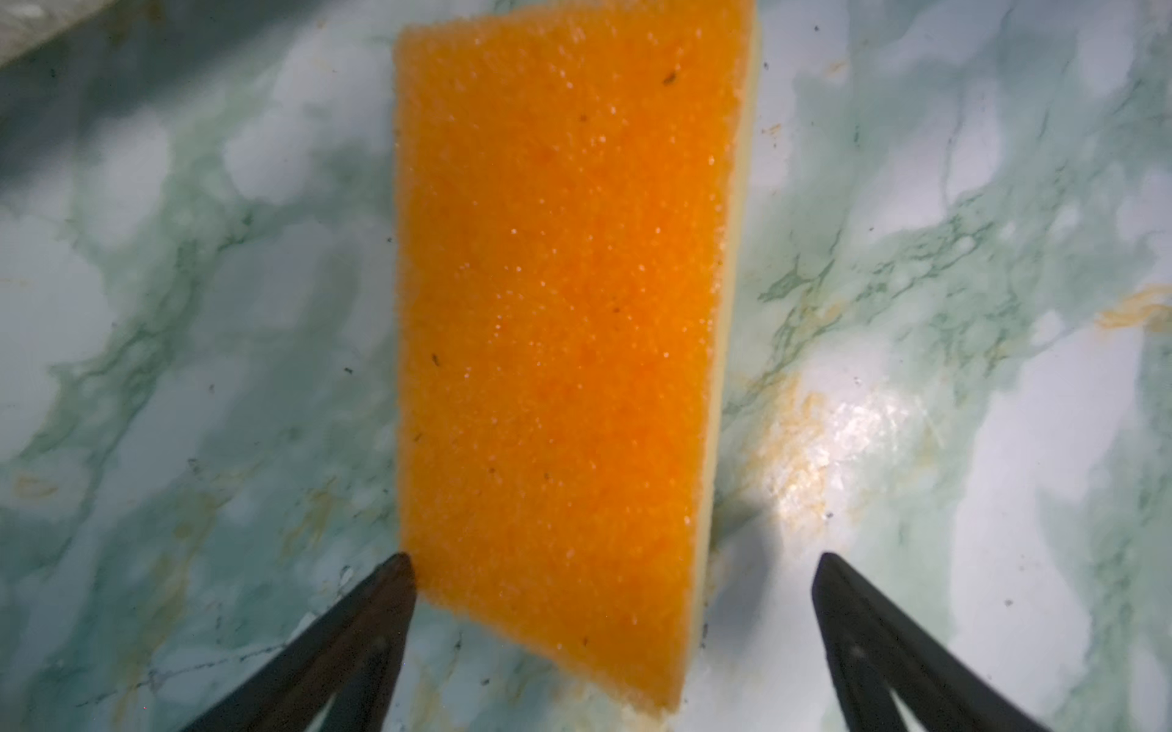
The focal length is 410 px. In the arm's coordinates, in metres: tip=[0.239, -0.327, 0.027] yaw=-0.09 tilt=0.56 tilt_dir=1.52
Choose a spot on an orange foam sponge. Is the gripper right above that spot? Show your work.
Orange foam sponge: at (575, 113)
Spot straight below the gripper: (607, 576)
Gap right in the image ≈ -0.005 m
Gap up in the image ≈ 0.090 m
Image right, in the arm's axes = (cos(yaw), sin(yaw)) = (cos(-0.09), sin(-0.09)) = (0.996, -0.090)
Image up, in the arm's axes = (-sin(yaw), cos(yaw)) = (0.090, 0.996)
Move = gap right × image right + gap up × image up = -0.005 × (0.996, -0.090) + 0.090 × (0.090, 0.996) = (0.003, 0.090) m
Target = tip + move = (0.239, -0.327) + (0.003, 0.090) = (0.242, -0.237) m
Distance to move = √(0.003² + 0.090²) = 0.090 m
Lined up (within 0.02 m)? 0.090 ≥ 0.02, so no
